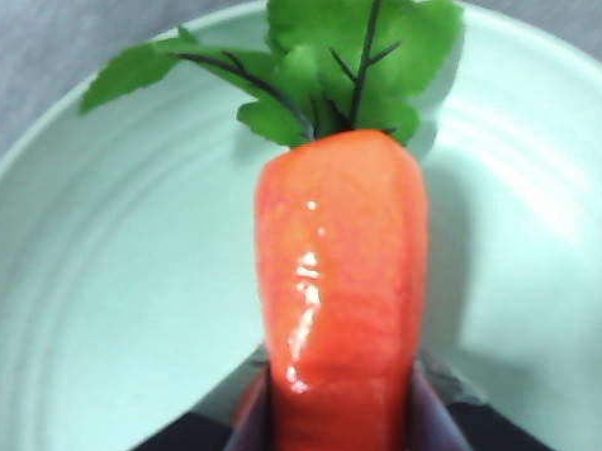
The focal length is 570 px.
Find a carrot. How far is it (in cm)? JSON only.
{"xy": [340, 202], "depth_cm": 11.3}
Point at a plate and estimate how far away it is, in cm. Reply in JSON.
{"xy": [93, 303], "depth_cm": 16.6}
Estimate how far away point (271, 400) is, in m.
0.11
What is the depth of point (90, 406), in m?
0.16
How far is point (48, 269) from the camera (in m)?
0.17
